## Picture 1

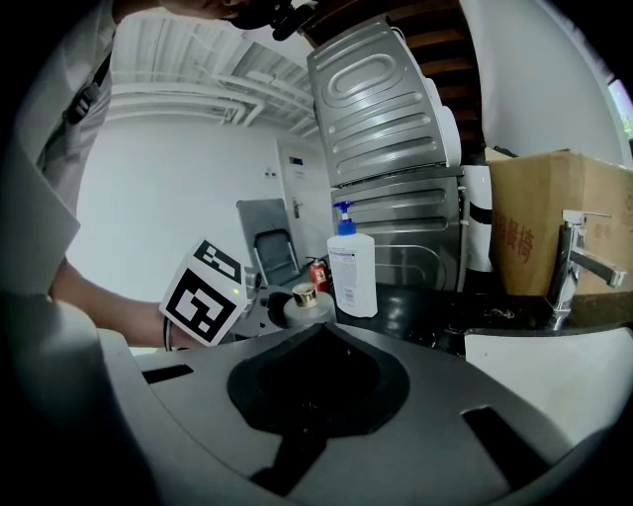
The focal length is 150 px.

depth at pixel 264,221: 166 cm.
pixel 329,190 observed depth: 285 cm.
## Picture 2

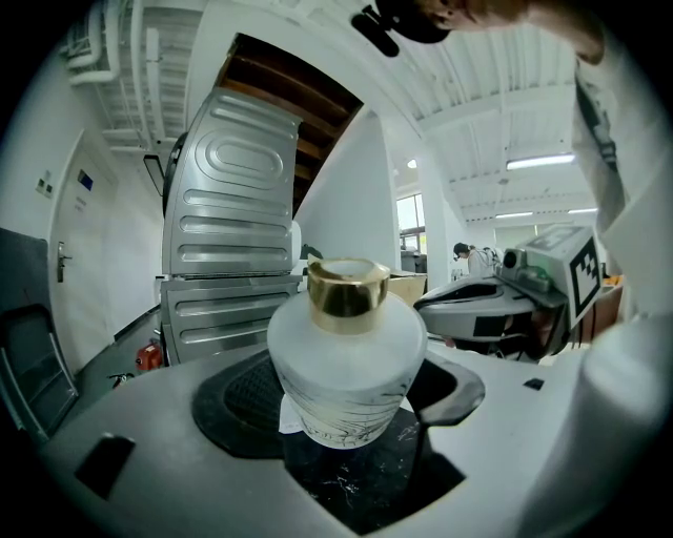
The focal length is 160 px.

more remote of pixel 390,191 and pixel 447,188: Pixel 447,188.
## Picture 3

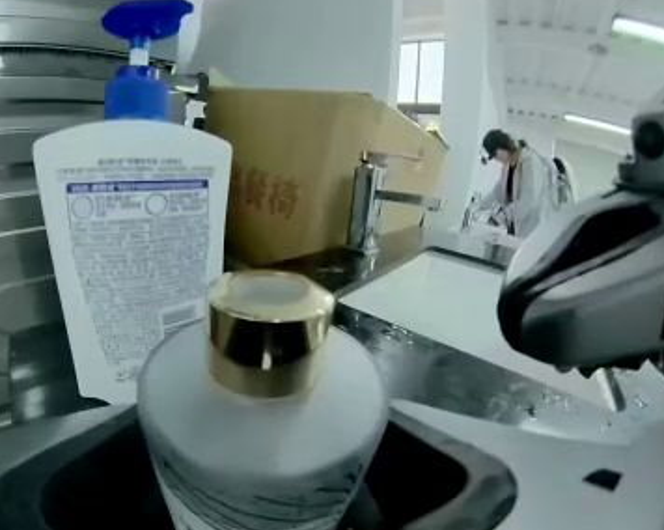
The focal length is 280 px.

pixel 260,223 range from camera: 63 cm.
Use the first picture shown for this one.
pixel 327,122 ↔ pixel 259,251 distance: 142 cm.
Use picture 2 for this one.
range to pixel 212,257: 43 cm.
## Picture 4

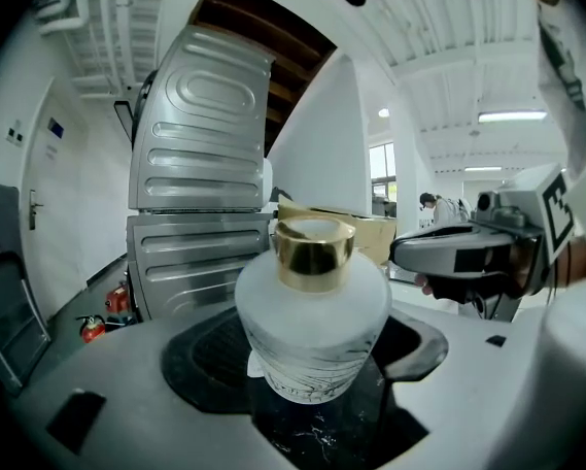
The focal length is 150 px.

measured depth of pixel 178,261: 44 cm.
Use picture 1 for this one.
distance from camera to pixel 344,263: 24 cm.
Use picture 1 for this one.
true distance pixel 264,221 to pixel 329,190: 171 cm.
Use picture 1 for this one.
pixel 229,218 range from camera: 150 cm.
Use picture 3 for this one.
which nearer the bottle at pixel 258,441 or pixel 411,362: The bottle at pixel 258,441.
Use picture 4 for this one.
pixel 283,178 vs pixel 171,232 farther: Pixel 283,178.
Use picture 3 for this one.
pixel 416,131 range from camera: 62 cm.
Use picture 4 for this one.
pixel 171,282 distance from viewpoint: 43 cm.
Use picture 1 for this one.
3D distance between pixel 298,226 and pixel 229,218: 103 cm.
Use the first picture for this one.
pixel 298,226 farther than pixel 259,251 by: 67 cm.
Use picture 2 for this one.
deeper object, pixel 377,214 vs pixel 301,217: Pixel 301,217.
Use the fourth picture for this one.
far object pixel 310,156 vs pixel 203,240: Pixel 310,156.
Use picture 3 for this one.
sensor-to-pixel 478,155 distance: 159 cm.
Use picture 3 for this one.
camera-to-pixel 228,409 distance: 6 cm.
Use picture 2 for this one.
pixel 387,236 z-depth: 117 cm.
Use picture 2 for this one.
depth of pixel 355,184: 137 cm.
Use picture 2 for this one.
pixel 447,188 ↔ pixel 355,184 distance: 240 cm.
